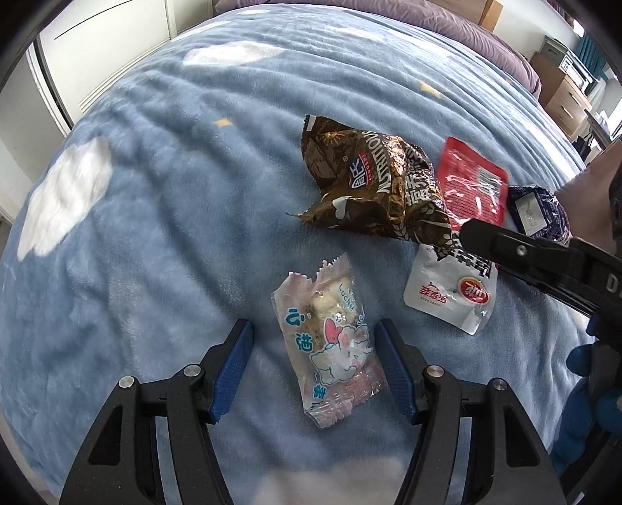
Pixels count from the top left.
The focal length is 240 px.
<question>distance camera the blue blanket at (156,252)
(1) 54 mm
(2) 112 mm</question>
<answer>2</answer>
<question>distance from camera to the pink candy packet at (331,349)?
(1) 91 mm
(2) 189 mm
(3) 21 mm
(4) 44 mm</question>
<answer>1</answer>
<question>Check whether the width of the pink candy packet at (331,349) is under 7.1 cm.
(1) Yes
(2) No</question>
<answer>1</answer>
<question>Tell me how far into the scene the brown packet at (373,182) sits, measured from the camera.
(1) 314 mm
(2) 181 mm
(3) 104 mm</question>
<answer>3</answer>
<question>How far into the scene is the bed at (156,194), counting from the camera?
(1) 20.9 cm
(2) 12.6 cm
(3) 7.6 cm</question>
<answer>2</answer>
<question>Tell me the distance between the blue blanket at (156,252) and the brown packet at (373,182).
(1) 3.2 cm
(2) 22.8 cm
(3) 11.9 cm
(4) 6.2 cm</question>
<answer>3</answer>
